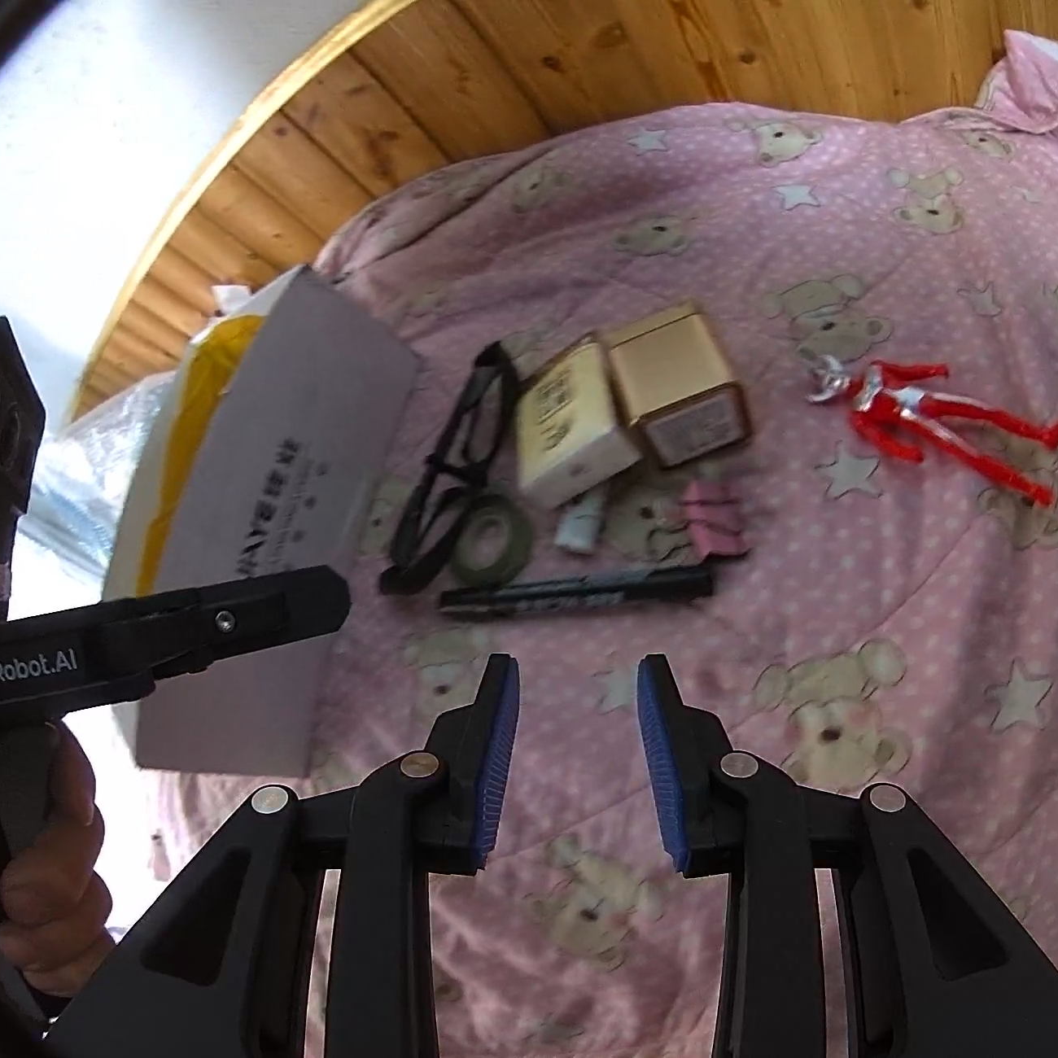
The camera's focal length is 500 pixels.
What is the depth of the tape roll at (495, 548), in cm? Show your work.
True size ≈ 4.6 cm
Edges: (475, 588), (515, 504)
Size in the image = sqrt((515 - 475)^2 + (588 - 504)^2) = 93 px
Depth = focal length * true size / size in the image = 500 * 4.6 / 93 = 24.7 cm
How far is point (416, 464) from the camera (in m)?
0.30
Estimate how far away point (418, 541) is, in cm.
24.4
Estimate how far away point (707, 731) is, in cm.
9.0
